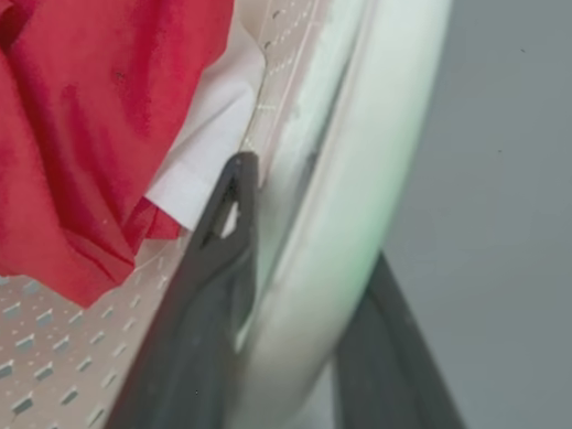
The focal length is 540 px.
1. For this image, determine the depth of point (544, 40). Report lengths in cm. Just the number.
41.8
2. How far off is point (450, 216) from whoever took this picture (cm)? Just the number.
42.6
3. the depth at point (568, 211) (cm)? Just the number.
42.9
